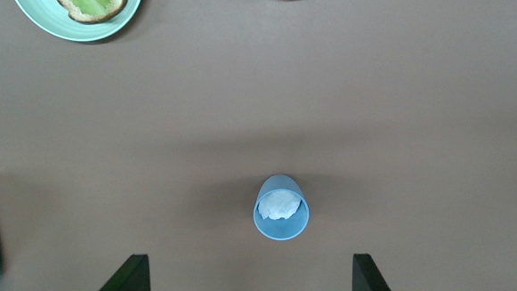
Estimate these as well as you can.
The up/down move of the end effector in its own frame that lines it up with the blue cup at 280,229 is 4.6 in down.
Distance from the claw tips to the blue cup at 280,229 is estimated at 14.6 in.
